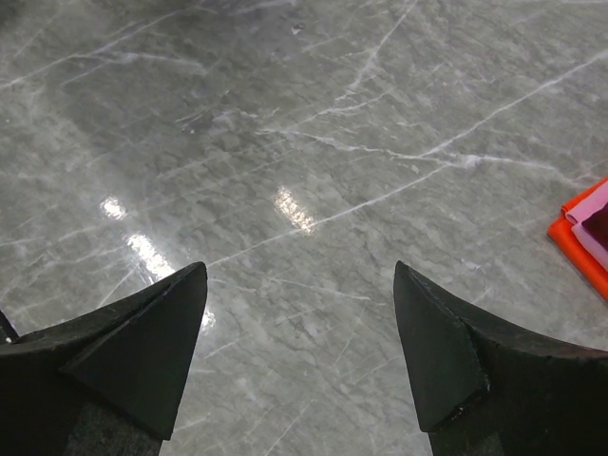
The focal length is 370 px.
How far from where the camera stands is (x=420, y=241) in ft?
1.151

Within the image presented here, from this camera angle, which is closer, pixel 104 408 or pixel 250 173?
pixel 104 408

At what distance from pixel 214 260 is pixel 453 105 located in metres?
0.285

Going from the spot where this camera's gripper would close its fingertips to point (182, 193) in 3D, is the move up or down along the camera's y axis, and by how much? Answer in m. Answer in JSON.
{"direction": "up", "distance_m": 0.051}

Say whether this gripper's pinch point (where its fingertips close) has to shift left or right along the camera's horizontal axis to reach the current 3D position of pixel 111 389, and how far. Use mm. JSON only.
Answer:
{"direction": "left", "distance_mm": 38}

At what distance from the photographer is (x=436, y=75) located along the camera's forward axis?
38.7 centimetres

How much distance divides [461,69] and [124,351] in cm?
40.9

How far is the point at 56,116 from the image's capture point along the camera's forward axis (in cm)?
40.1

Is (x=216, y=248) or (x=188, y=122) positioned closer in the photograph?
(x=216, y=248)

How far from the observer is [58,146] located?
1.290 feet

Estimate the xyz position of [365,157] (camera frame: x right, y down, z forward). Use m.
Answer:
(0.054, -0.068, 0.372)

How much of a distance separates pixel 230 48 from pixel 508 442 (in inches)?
16.99

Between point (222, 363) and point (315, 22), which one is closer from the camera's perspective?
point (222, 363)

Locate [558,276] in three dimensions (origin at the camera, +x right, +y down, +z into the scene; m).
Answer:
(0.225, 0.047, 0.338)

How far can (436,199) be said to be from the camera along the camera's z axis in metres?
0.359

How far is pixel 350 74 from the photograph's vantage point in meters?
0.393

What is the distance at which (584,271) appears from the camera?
328mm

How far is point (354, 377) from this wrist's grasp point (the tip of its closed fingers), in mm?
218

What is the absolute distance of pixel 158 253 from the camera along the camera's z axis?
1.187 feet

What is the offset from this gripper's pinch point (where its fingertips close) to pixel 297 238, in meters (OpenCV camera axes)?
(-0.008, -0.006, 0.208)

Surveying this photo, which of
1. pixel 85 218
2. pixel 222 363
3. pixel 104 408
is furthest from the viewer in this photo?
pixel 85 218

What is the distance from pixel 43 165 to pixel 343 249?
32.7cm

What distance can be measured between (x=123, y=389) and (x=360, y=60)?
389mm

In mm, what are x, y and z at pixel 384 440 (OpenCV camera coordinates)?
(62, 183, 316)

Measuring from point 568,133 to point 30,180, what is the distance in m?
0.551

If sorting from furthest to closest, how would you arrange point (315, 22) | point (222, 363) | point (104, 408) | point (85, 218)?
point (315, 22)
point (85, 218)
point (222, 363)
point (104, 408)

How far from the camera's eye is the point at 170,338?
0.111 meters
